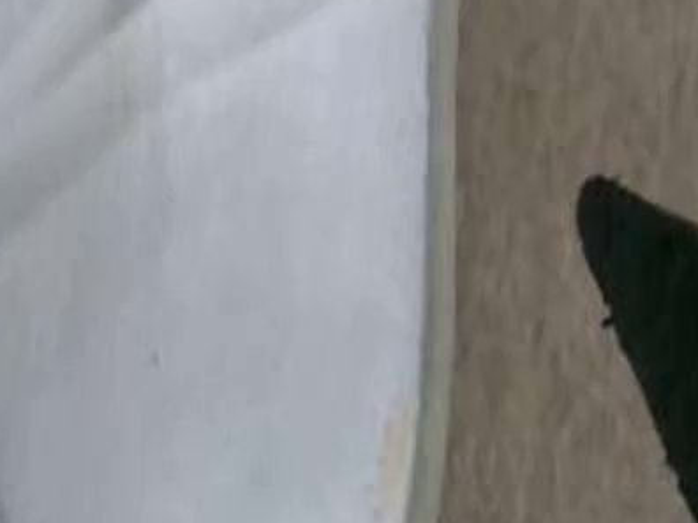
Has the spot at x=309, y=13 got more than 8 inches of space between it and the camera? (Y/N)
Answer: N.
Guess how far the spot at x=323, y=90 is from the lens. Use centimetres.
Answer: 15.8 centimetres.
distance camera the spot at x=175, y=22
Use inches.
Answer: 6.0 inches.
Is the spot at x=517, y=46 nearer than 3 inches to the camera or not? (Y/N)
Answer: N.
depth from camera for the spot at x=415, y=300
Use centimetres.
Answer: 16.7 centimetres.
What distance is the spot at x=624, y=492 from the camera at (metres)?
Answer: 0.186 metres.
